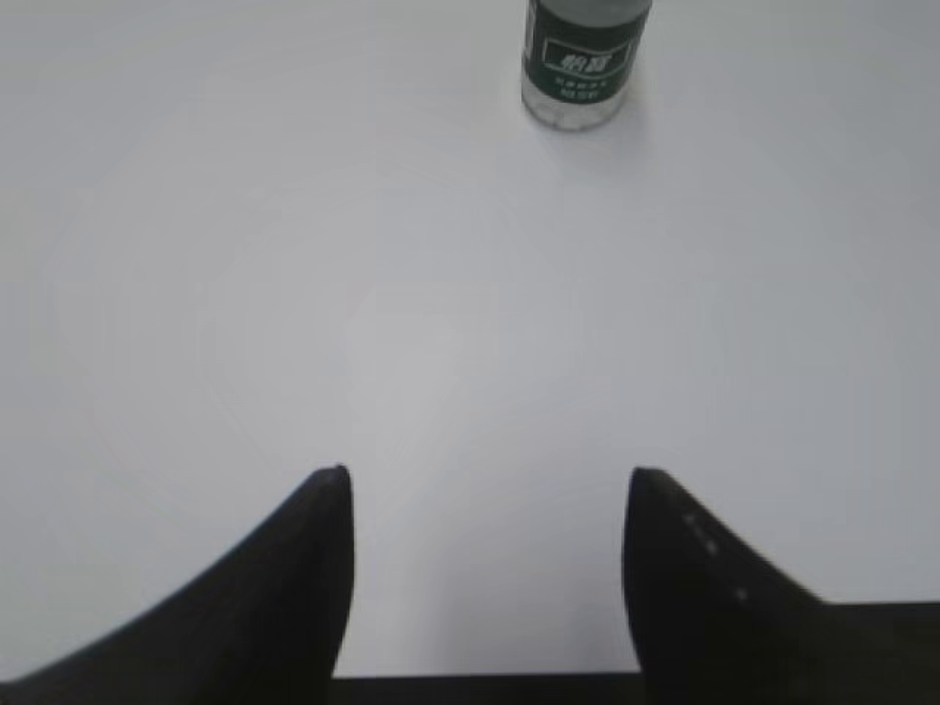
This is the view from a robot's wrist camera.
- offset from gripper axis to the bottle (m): right: 0.048, up: 0.077
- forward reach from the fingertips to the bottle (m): 0.262
